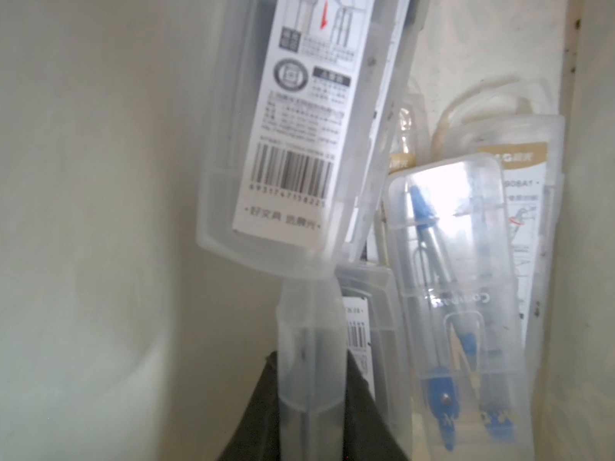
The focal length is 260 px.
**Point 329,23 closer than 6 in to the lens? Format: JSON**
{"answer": true}

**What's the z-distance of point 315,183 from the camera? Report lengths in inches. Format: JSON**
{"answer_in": 3.4}

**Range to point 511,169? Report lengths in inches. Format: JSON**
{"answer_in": 4.7}

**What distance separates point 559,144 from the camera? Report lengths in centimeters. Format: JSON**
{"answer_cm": 11.8}

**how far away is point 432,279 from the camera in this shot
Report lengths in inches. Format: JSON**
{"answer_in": 5.0}

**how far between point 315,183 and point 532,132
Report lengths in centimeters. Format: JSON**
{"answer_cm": 10.9}

